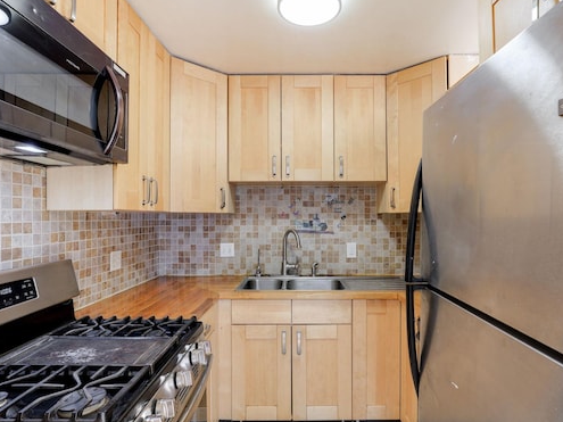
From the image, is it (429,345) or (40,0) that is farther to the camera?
(429,345)

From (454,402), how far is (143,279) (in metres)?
1.96

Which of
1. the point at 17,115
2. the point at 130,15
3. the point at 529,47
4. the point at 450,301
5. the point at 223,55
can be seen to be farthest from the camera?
the point at 223,55

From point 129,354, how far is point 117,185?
656mm

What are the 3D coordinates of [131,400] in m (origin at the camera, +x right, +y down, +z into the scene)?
(-0.35, 0.44, 0.83)

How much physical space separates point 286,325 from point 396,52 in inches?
66.6

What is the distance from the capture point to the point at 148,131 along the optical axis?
1.76m

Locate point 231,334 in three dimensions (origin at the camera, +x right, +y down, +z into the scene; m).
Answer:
(-0.29, 0.72, 2.06)

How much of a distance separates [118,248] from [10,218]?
746 mm

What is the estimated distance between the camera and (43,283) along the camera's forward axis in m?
1.36

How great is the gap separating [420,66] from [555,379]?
1.97 meters

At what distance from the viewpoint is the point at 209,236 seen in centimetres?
262

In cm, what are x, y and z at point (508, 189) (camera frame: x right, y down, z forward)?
(47, -4, 71)

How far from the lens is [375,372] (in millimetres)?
2034

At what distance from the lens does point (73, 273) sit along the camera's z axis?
154cm

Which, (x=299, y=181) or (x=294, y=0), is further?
(x=299, y=181)

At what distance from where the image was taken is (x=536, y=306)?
0.62m

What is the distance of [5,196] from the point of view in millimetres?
1284

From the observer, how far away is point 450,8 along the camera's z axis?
61.7 inches

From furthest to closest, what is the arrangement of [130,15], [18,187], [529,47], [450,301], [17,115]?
1. [130,15]
2. [18,187]
3. [450,301]
4. [17,115]
5. [529,47]

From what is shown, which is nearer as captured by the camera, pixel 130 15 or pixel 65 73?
pixel 65 73

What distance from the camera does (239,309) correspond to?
6.78 ft

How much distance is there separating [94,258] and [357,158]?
1.60 meters
